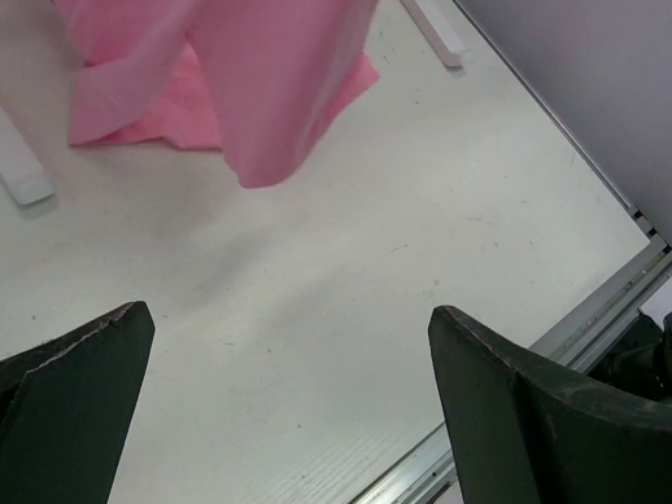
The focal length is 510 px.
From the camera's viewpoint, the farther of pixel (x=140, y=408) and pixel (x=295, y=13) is pixel (x=140, y=408).
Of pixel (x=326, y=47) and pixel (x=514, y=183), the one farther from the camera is pixel (x=514, y=183).
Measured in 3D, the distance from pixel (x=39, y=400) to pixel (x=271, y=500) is 32.9 centimeters.
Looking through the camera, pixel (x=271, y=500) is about 37.5 centimeters away.
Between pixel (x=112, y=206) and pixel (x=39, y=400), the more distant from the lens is pixel (x=112, y=206).
